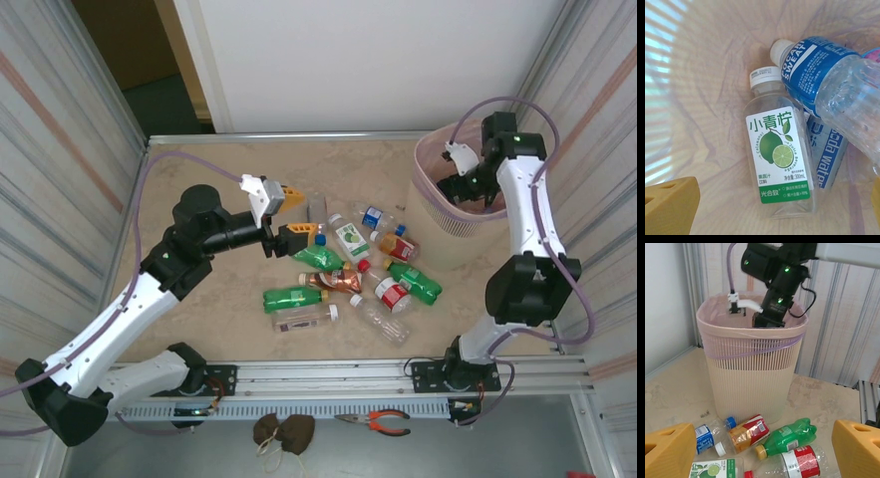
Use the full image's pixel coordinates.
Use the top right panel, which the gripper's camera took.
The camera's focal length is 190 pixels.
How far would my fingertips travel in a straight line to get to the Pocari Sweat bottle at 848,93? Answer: approx 8.3 centimetres
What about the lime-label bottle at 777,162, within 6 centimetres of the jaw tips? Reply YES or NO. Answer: NO.
